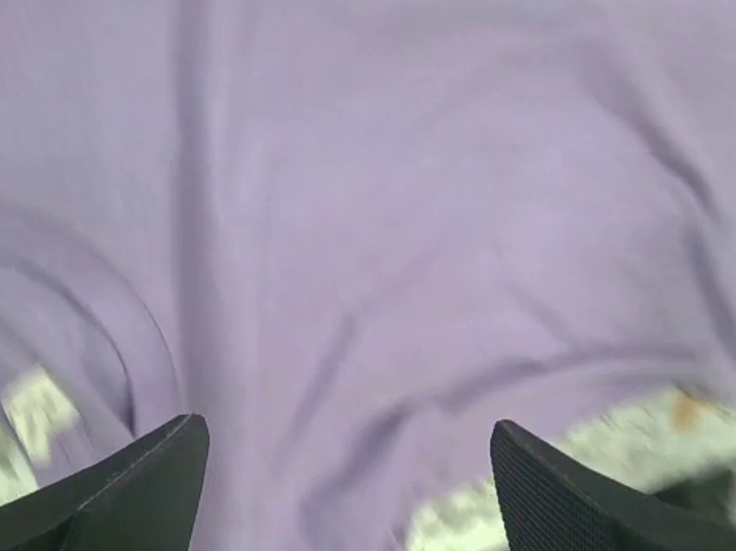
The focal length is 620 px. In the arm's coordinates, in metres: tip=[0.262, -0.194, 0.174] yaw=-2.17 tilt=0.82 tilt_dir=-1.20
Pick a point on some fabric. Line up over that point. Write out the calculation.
Fabric: pixel (367, 219)
Where the gripper would land: (168, 329)
Offset right in the image ≈ 0.103 m
Offset up in the image ≈ 0.049 m
Image right, in the arm's axes = (cos(yaw), sin(yaw)) = (cos(-2.17), sin(-2.17)) = (-0.564, -0.826)
Image up, in the arm's axes = (-sin(yaw), cos(yaw)) = (0.826, -0.564)
Move = offset right × image right + offset up × image up = 0.103 × (-0.564, -0.826) + 0.049 × (0.826, -0.564) = (-0.018, -0.113) m
Goal = tip + move = (0.262, -0.194) + (-0.018, -0.113) = (0.244, -0.307) m
Distance to move = √((-0.018)² + (-0.113)²) = 0.114 m
Lined up before the move (within 0.02 m)? 0.114 ≥ 0.02, so no
